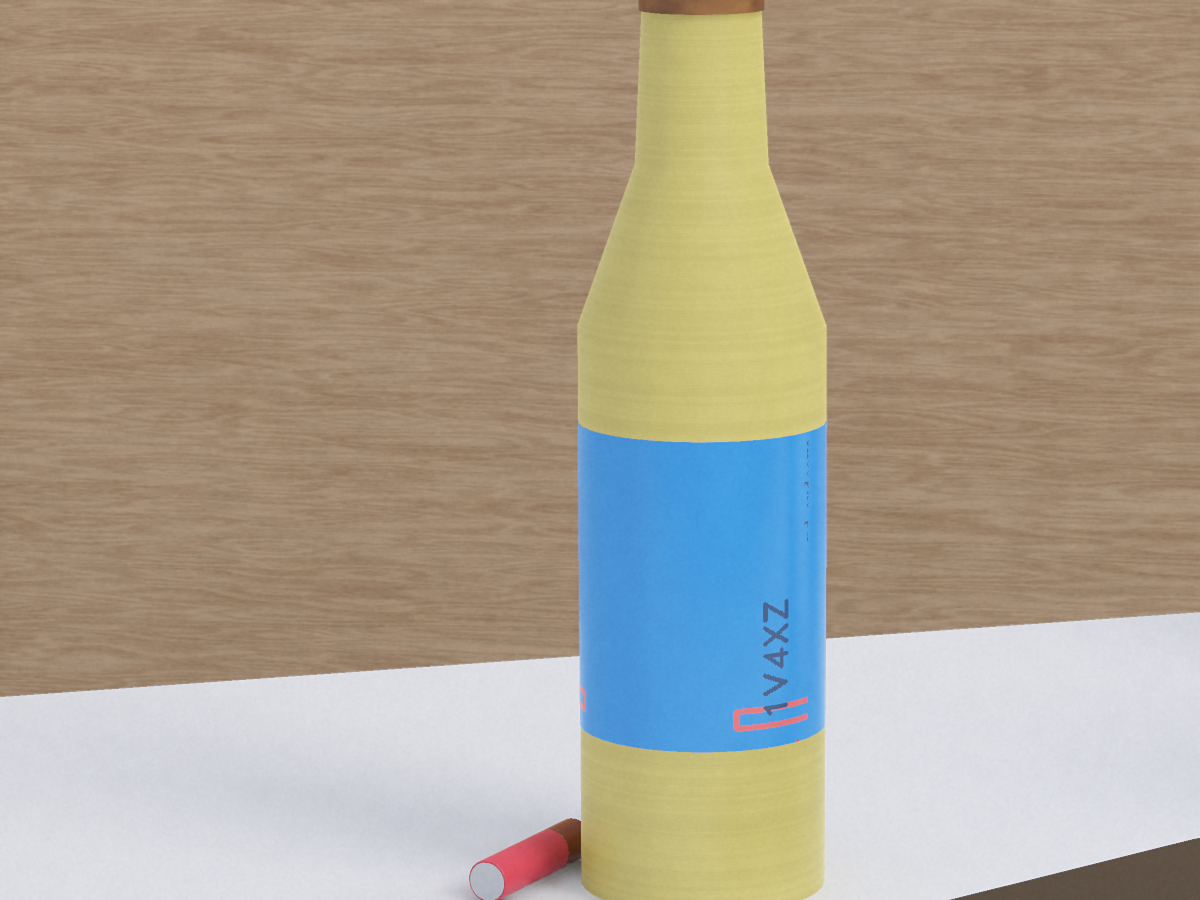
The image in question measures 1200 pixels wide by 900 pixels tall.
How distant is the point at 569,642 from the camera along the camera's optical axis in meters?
4.137

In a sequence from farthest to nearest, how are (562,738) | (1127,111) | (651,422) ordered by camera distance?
(1127,111)
(562,738)
(651,422)

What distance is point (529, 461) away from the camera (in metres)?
4.112

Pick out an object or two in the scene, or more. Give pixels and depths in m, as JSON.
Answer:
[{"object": "battery", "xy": [527, 861], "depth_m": 1.075}]

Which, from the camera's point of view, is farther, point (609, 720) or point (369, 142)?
point (369, 142)

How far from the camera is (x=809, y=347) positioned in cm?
104.6

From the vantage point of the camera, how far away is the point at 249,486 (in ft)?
13.680

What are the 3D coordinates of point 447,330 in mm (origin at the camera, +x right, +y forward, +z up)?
(-142, 4105, 111)

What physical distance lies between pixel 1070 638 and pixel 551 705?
177 millimetres

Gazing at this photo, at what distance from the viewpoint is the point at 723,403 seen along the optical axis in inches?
40.75

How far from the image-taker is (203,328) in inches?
163.40

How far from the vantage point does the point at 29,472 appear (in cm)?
421.0

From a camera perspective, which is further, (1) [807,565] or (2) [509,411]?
(2) [509,411]

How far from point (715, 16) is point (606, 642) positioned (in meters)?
0.152

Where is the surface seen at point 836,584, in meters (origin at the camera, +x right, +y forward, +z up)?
(0.219, 4.077, -0.124)

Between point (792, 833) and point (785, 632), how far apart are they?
5.0cm

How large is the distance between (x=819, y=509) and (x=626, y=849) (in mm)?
94

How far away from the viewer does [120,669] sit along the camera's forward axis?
4228 millimetres
